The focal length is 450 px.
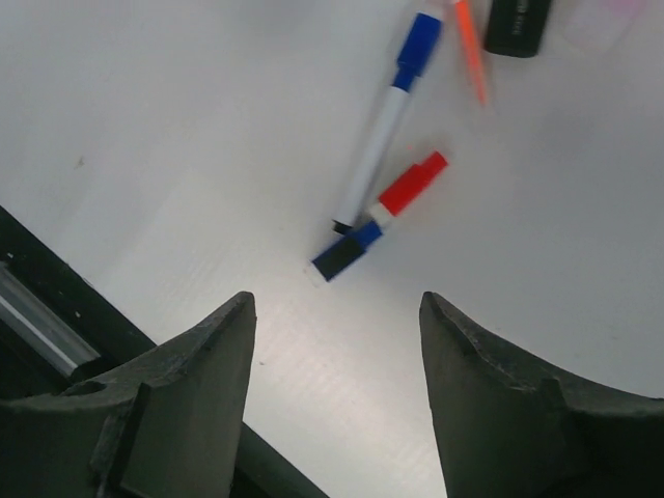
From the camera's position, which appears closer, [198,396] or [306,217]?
[198,396]

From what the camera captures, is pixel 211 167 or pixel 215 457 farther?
pixel 211 167

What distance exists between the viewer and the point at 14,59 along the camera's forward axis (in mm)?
246

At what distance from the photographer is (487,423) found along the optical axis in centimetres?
8.1

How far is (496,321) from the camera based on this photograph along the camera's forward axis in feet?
0.68

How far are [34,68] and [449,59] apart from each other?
0.720ft

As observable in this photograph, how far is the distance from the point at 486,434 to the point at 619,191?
163mm

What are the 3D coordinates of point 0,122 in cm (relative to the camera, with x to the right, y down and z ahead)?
(-18.4, -7.0, 25.0)

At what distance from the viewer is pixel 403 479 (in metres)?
0.22

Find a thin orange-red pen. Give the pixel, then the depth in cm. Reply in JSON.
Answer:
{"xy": [469, 53], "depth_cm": 20.0}

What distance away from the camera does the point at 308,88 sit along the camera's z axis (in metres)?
0.22

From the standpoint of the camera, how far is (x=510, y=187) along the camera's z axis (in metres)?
0.20

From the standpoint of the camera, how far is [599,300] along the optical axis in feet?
0.65

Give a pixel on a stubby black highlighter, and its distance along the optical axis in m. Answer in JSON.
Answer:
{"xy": [518, 23], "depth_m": 0.188}

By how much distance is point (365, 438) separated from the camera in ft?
0.73

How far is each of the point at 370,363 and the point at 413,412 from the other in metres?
0.03

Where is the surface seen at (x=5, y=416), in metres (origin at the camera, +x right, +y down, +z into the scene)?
(-0.030, 0.016, 0.042)

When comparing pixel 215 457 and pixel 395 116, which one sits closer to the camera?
pixel 215 457

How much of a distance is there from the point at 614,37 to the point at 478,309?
0.13m
